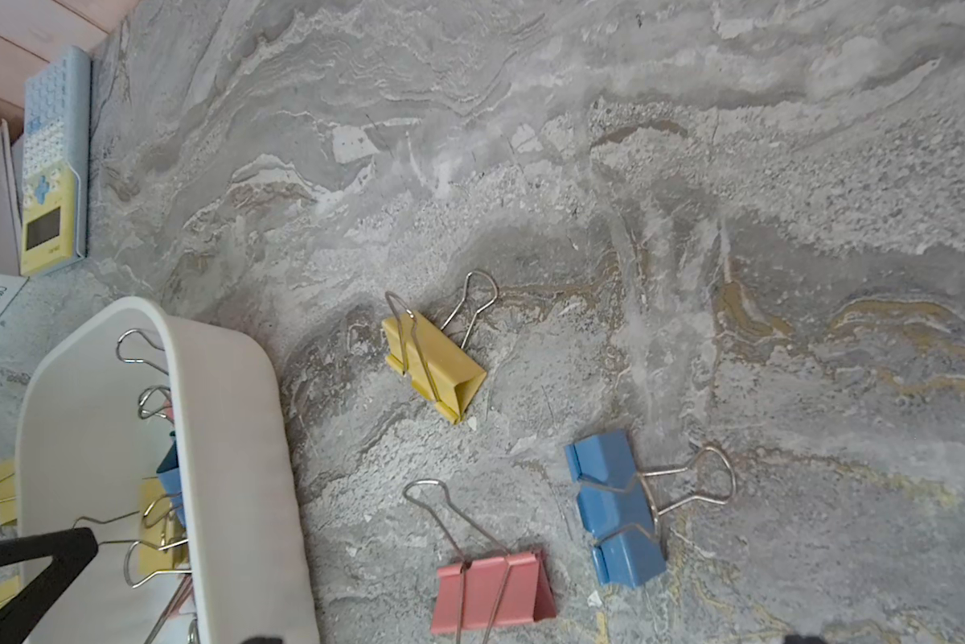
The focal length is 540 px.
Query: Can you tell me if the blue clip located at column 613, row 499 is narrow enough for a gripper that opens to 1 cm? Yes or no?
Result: No.
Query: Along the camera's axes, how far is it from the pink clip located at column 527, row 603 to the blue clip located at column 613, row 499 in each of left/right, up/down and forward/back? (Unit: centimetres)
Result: 3.1 right; 4.3 up; 1.9 back
